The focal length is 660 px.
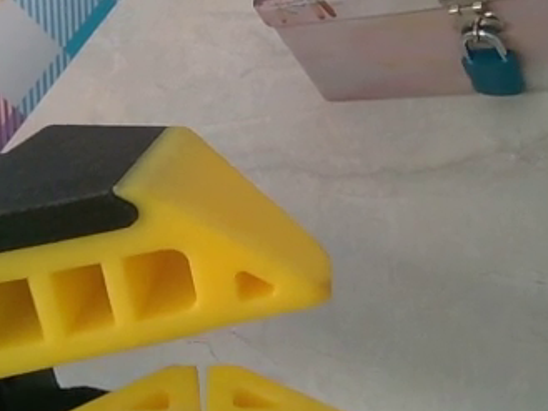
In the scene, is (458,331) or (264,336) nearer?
(458,331)

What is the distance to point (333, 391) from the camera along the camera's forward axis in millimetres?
317

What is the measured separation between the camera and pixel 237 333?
1.188 feet

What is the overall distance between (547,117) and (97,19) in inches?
21.70

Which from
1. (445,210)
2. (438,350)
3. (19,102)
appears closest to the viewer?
(438,350)

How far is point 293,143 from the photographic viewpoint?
42.0 centimetres

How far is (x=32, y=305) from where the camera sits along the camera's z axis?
3.97 inches

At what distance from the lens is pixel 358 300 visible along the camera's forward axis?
33.8cm

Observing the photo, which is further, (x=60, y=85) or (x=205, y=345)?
(x=60, y=85)

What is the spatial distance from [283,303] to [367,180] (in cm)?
28.1

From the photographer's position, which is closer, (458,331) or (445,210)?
(458,331)

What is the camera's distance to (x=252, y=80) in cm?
48.0

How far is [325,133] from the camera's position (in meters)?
0.412

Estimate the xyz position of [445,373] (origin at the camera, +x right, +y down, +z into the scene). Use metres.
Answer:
(0.073, 0.072, 0.298)

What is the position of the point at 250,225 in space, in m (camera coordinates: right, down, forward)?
(-0.004, 0.003, 0.102)

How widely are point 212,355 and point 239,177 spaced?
26.4 cm

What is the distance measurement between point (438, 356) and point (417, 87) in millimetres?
155

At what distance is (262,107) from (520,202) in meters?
0.194

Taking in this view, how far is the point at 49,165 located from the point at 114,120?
45.6 cm

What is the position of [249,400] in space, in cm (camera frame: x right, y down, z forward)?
(-0.3, 2.4, 8.3)

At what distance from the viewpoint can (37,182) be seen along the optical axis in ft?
0.319

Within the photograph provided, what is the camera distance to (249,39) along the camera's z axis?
0.510 metres

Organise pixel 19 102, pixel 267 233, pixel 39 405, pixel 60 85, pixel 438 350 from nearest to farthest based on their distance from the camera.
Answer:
1. pixel 267 233
2. pixel 39 405
3. pixel 438 350
4. pixel 60 85
5. pixel 19 102
